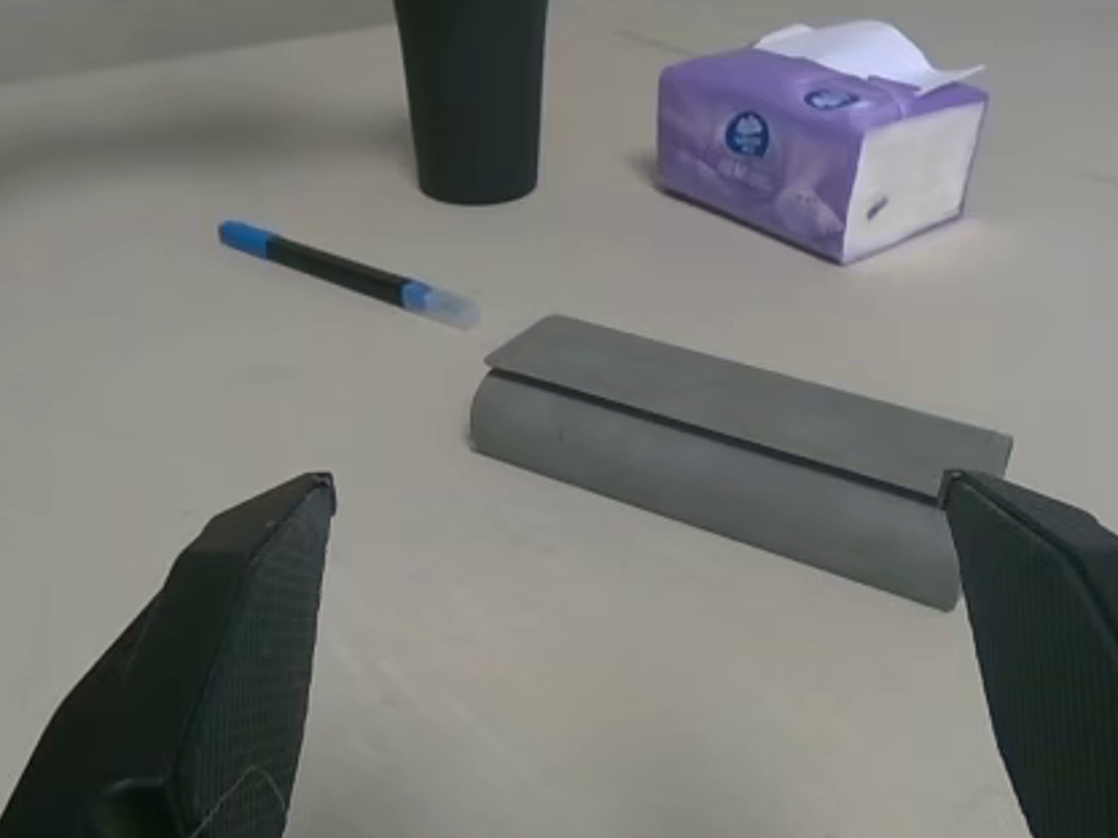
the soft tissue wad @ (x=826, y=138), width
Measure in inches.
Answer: 5.9 inches
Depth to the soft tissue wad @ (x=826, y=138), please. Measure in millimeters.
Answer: 452 millimeters
